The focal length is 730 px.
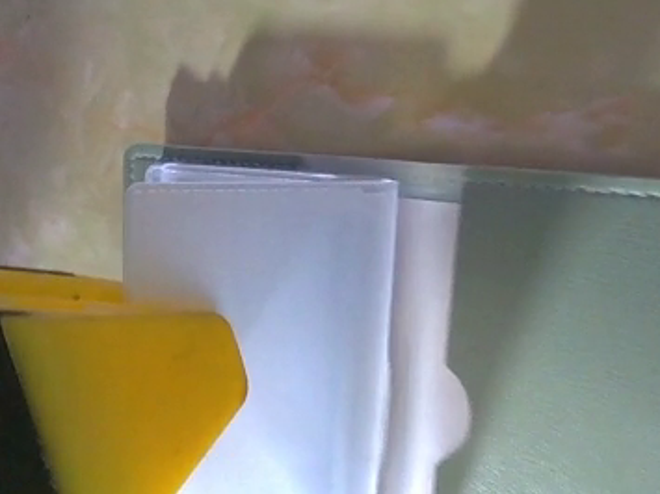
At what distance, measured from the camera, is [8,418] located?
8.4 cm

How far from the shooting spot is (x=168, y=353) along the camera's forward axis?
100 millimetres

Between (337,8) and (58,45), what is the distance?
107mm

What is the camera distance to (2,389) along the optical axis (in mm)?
84

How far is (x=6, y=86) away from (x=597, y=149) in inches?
7.81

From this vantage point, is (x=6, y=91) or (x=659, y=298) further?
(x=6, y=91)

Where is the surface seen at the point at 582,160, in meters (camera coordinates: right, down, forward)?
(0.048, -0.016, 0.138)

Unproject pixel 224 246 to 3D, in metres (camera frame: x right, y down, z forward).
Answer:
(-0.020, 0.000, 0.138)

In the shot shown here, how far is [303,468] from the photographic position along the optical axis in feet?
0.506

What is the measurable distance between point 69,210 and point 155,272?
0.106 m

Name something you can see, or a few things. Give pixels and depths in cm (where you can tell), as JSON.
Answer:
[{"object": "clear sleeve", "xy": [264, 312]}, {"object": "card holder", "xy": [618, 387], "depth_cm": 13.0}]

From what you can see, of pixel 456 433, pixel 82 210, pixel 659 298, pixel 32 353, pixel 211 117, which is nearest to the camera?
pixel 32 353

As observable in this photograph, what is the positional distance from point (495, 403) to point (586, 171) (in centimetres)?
4.9

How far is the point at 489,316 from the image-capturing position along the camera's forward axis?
14.4 cm

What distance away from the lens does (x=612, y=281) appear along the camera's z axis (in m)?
0.130

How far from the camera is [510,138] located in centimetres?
14.6

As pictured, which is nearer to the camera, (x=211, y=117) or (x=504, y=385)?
(x=504, y=385)

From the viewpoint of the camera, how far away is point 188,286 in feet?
0.460
